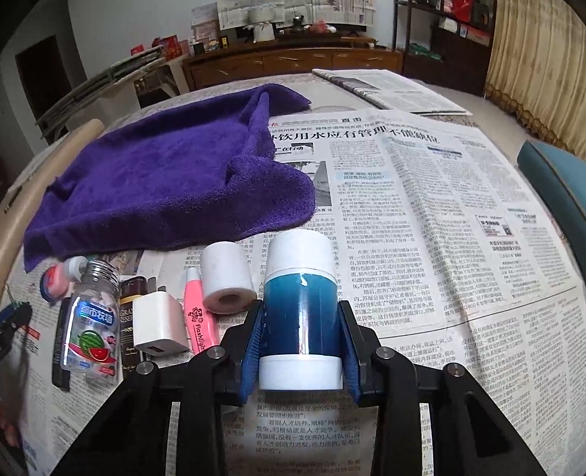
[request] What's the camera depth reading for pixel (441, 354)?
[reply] 103 millimetres
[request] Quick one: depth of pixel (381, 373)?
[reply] 66 millimetres
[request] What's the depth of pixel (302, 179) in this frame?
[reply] 171 millimetres
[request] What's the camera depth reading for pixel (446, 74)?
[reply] 1559 millimetres
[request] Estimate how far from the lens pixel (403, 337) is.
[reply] 114 millimetres
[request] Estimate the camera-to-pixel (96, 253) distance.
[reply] 171 millimetres
